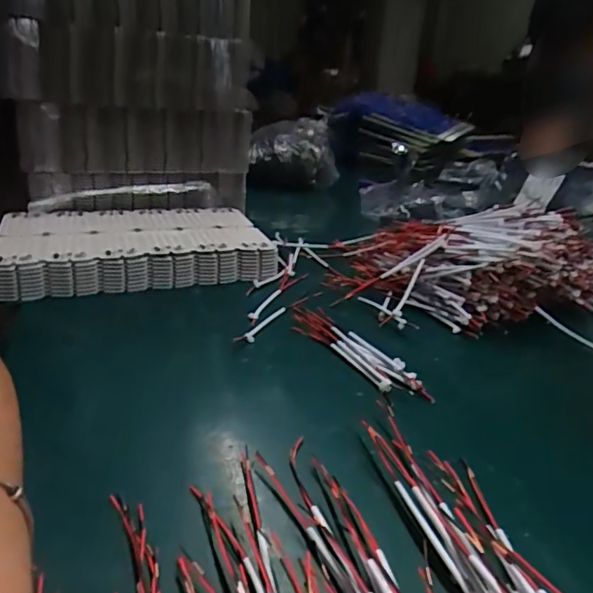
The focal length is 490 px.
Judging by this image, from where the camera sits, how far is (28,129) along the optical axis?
0.587 metres

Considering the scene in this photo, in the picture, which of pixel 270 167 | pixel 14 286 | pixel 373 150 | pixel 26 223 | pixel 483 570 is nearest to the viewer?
pixel 483 570

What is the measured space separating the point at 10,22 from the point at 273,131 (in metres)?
0.586

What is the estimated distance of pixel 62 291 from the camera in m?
0.491

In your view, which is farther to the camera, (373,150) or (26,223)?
(373,150)

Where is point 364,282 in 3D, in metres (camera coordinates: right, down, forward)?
(0.077, -0.016, 0.560)

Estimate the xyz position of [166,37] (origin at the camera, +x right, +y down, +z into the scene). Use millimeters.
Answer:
(-157, -313, 591)

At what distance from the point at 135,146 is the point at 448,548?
1.958 feet

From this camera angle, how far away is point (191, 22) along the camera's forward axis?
0.605 metres

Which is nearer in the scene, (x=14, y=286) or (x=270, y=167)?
(x=14, y=286)

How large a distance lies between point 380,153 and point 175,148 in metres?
0.583

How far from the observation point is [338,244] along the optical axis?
2.203ft

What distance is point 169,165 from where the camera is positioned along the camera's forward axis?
2.168ft

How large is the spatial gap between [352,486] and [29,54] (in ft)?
1.847

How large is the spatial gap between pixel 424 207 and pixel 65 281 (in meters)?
0.533

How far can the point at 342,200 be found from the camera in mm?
940

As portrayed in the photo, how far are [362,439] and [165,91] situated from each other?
49.5 centimetres

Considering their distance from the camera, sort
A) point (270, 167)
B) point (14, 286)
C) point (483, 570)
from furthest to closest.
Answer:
point (270, 167) > point (14, 286) > point (483, 570)

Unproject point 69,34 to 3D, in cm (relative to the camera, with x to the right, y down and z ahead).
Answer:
(-25.9, -29.9, 55.9)

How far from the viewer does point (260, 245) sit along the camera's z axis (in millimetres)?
572

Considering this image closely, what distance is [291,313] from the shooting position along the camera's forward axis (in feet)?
1.642

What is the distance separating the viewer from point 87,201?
25.30 inches

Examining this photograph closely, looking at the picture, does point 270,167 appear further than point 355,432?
Yes
